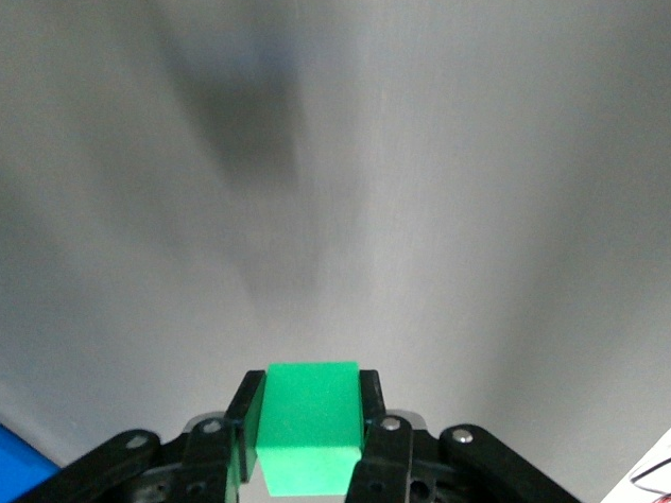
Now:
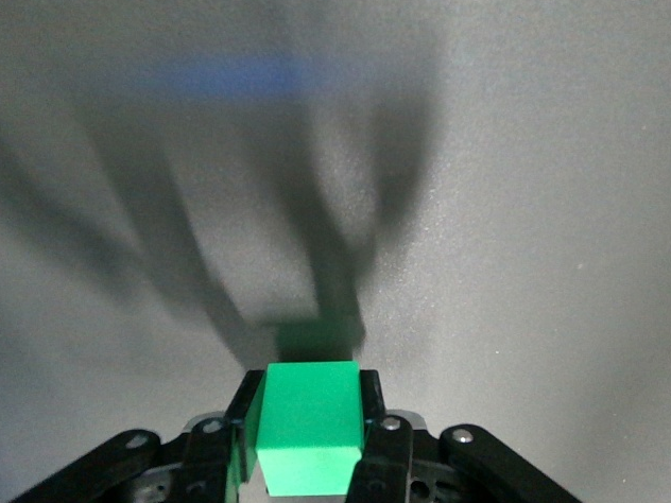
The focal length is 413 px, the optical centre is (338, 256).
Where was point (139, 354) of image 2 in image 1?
hidden
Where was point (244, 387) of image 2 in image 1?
on the gripper
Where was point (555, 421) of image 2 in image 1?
hidden
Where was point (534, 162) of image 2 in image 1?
[422, 370]
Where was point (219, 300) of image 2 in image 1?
hidden
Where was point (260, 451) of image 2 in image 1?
moved
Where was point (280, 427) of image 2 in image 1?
moved
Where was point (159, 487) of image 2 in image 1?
on the gripper
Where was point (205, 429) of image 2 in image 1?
on the gripper
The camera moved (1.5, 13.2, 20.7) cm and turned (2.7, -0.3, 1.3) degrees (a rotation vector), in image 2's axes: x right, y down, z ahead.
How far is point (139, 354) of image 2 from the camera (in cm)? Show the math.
Match in image 1: hidden, so can't triangulate
Depth ~ 15.8 cm
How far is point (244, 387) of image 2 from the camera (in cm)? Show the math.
Match in image 1: it moves with the camera, so can't triangulate
Depth ~ 14.3 cm
